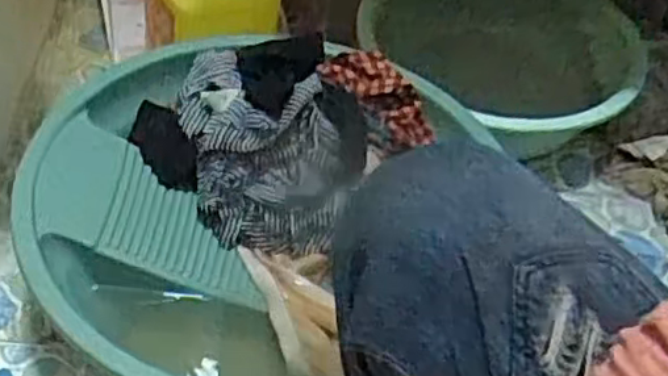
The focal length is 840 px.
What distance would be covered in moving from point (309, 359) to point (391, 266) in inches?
14.50

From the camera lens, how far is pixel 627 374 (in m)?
0.41

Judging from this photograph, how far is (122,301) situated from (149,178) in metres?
0.14

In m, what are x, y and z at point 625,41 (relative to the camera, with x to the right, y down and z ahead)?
(0.428, -0.216, 1.354)

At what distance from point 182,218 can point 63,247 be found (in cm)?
14.1

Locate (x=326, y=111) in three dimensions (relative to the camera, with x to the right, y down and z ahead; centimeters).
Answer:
(-1.0, -8.2, 91.6)

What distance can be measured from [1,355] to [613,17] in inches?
38.82

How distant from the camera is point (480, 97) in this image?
138.0 cm

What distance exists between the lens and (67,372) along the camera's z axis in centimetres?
84.4

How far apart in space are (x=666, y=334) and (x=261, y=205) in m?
0.53

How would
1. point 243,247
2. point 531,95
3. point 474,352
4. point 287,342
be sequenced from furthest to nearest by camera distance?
point 531,95 → point 243,247 → point 287,342 → point 474,352

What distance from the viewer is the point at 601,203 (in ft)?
3.86

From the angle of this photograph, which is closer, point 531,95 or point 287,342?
point 287,342

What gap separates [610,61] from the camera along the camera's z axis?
1.37 m

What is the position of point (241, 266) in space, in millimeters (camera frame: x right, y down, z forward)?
(-97, 82, 873)

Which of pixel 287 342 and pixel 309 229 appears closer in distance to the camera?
pixel 287 342

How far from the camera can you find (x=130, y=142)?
0.90m

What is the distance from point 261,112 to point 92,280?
25.1 cm

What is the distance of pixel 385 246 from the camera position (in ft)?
1.51

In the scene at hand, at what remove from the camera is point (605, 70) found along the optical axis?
1.38 m

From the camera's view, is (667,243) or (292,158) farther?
(667,243)

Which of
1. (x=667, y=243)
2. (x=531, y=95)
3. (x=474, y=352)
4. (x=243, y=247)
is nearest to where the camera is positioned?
(x=474, y=352)

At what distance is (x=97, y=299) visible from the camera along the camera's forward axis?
2.708 ft
